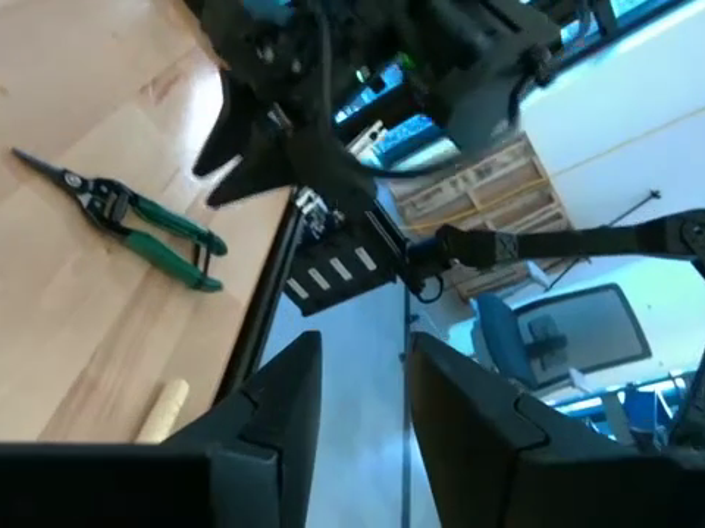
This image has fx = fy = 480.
Distance from the surface at [38, 304] to the surface at [585, 113]?
=> 3.2 m
If I'm looking through this camera, how far away is the surface at [38, 304]?
=> 0.3 m
What depth does the camera see the surface at [244, 329] at?
=> 0.4 m
